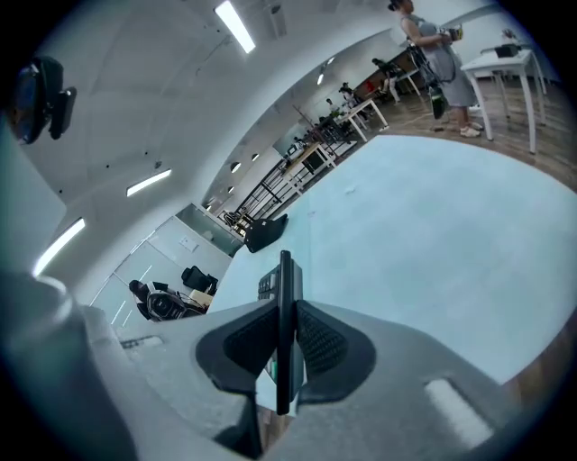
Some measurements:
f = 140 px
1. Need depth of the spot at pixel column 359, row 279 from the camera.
About 0.2 meters.
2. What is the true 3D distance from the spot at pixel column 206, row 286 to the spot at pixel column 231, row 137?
Estimated: 3.7 meters.
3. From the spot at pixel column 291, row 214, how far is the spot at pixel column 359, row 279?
Estimated: 0.5 meters.
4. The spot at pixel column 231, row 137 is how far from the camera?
The camera is 3.0 meters from the spot at pixel column 231, row 137.
